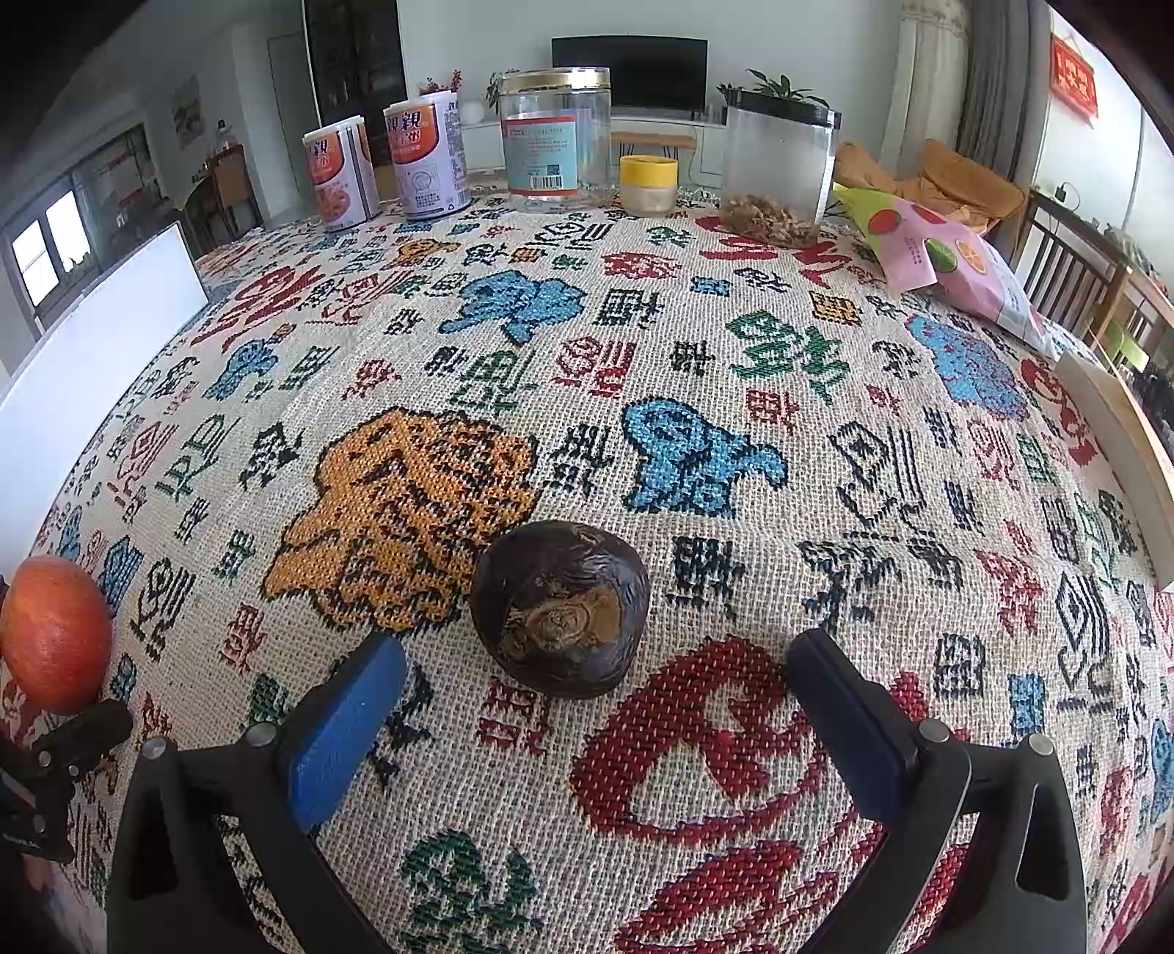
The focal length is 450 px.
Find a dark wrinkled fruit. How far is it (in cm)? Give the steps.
Location: (560, 591)
Opposite edges: (472, 589), (643, 625)
Apparent size = sqrt((643 - 472)**2 + (625 - 589)**2) = 175 px
Actual size ~ 3.9 cm
Distance = focal length * actual size / apparent size = 450 * 3.9 / 175 = 10.0 cm
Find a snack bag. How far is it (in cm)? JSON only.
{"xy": [919, 246], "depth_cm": 20.3}
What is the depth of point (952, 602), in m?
0.108
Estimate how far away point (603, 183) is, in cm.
30.1
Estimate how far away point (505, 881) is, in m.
0.075
